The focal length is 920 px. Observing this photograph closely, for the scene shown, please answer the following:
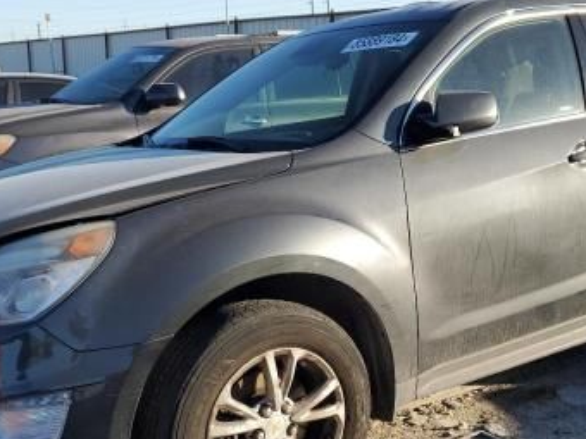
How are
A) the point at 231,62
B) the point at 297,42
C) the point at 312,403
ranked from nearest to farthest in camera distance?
the point at 312,403 → the point at 297,42 → the point at 231,62

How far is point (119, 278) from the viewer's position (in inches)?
111

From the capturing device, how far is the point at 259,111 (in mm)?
4080

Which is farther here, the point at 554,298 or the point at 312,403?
the point at 554,298

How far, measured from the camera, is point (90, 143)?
7573mm

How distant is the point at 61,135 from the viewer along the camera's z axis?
24.9ft

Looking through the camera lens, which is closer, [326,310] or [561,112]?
[326,310]

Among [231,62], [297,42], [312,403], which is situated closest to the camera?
[312,403]

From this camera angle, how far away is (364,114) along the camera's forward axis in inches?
138

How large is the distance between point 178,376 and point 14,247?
0.64 m

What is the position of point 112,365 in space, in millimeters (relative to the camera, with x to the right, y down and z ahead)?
(-536, 438, 2768)

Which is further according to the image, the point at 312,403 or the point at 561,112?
the point at 561,112

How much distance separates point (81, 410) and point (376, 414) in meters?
1.21

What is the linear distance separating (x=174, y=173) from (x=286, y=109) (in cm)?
86

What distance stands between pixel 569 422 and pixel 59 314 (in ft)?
7.65

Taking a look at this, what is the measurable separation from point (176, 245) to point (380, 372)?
38.1 inches

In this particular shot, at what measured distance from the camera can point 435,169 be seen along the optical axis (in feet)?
11.4

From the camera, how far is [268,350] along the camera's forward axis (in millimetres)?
3019

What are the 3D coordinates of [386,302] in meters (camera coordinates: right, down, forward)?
(0.34, 0.30, 3.28)

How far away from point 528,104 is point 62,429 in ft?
7.54

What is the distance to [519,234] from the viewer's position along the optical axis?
364cm

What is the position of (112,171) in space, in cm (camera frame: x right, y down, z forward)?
(-66, -18, 346)

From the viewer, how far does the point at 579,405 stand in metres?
4.14
